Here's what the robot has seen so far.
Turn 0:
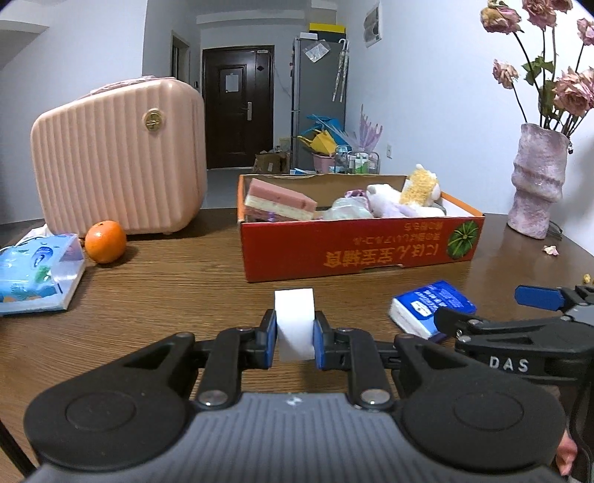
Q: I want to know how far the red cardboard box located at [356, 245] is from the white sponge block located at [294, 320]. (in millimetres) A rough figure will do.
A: 180mm
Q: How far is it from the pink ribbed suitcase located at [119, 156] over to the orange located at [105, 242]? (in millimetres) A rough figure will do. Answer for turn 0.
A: 123mm
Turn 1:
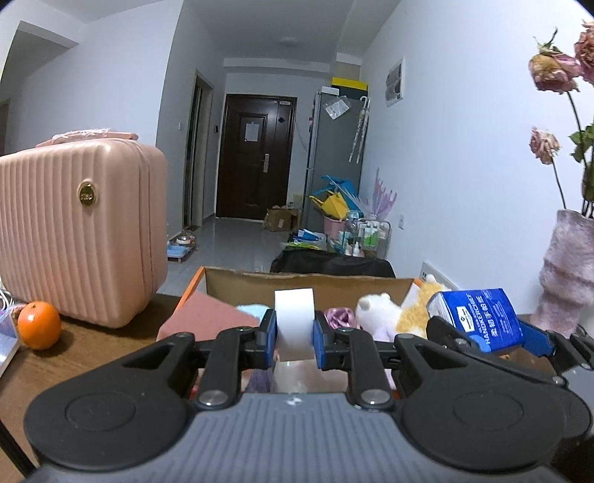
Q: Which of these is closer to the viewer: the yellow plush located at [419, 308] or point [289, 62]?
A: the yellow plush located at [419, 308]
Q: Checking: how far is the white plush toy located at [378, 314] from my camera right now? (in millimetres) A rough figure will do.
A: 332mm
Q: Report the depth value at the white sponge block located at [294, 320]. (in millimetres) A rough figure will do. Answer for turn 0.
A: 138mm
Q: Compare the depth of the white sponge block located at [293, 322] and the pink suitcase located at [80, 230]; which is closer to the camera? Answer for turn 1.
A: the white sponge block
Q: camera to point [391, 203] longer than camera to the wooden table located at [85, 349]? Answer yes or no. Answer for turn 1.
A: yes
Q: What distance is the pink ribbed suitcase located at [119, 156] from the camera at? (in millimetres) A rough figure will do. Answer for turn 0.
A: 322mm
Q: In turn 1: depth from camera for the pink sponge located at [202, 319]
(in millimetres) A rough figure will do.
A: 206mm
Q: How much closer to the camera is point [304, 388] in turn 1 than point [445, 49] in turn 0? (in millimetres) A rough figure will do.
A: 721mm
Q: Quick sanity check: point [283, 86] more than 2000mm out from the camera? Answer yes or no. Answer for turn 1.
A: yes
